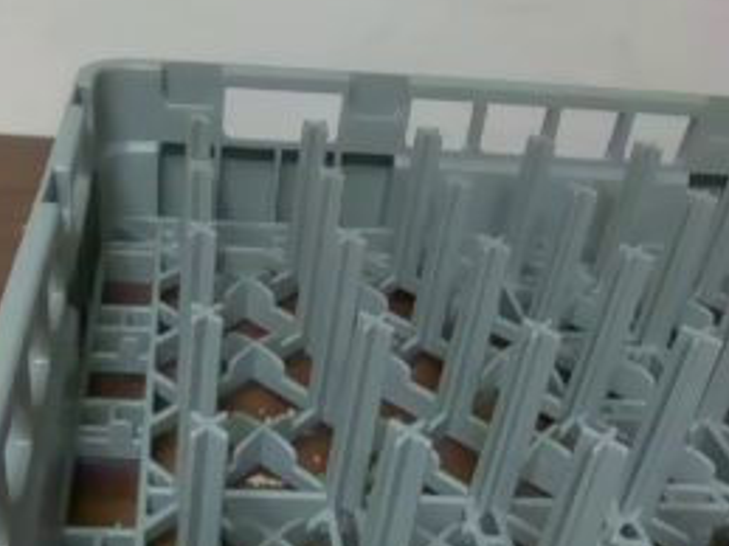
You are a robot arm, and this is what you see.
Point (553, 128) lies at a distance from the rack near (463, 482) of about 198 mm.
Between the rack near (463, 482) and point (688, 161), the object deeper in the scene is point (688, 161).
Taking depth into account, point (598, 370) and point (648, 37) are 306 mm apart.
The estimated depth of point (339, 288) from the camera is 342 mm.
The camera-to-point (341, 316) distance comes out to 349 mm.
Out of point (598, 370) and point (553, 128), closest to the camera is point (598, 370).
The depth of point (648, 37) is 605 mm.
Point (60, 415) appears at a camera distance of 291 mm.
